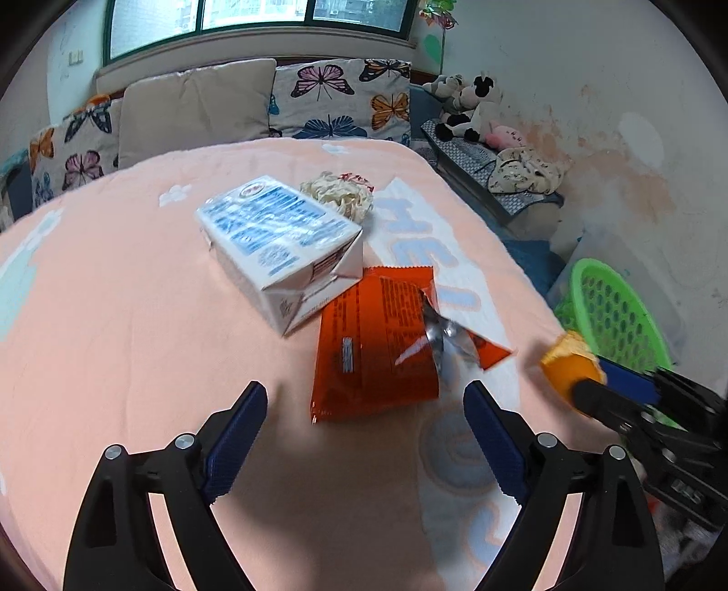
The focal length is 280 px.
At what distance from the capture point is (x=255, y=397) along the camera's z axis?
0.102 meters

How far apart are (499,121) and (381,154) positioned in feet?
3.074

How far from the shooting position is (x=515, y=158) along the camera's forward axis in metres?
0.783

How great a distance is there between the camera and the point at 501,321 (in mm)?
194

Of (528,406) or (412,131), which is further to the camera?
(412,131)

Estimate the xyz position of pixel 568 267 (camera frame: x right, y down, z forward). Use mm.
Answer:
(549, -113, 594)

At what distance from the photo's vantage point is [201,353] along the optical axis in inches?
5.59

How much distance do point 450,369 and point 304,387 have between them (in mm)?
88

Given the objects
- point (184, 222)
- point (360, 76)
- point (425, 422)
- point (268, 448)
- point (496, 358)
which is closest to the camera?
point (268, 448)

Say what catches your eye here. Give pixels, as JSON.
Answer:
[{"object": "bed", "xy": [113, 318]}]

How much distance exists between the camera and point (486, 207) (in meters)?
0.929

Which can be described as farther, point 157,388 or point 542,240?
point 542,240

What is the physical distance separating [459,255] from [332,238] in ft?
0.459

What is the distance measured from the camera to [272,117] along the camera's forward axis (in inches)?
30.01

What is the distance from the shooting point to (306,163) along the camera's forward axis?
301 mm

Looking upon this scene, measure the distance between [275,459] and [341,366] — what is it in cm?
5.9

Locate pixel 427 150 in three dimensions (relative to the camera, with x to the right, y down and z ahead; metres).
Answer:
(0.298, -0.730, 1.116)

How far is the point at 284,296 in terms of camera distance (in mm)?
131
